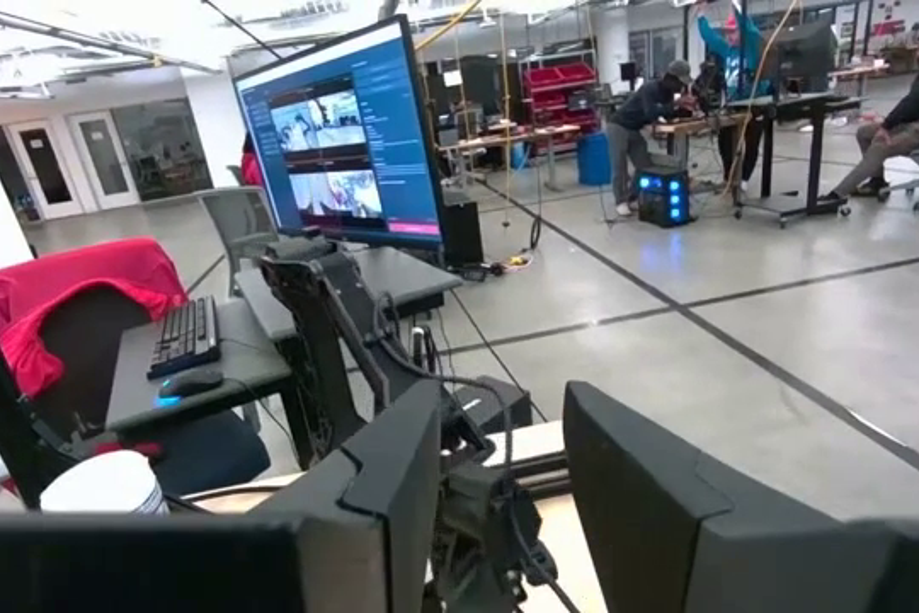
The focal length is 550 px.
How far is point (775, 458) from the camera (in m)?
2.037
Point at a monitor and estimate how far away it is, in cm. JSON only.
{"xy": [331, 103], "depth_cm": 114.7}
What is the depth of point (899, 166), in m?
4.594
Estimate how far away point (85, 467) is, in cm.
63.0
